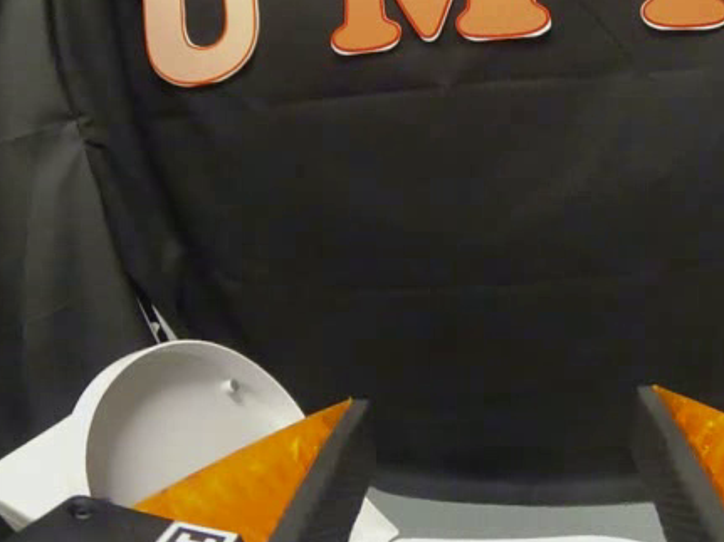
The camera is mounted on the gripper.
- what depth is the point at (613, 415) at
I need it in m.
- Estimated at 1.053 metres.
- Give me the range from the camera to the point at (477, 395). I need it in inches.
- Estimated at 44.9 inches.
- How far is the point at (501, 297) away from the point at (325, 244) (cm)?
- Around 37.0 centimetres.
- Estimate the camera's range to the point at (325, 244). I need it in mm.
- About 1114 millimetres.
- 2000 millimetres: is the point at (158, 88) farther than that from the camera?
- No.
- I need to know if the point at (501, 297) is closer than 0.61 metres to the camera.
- No.
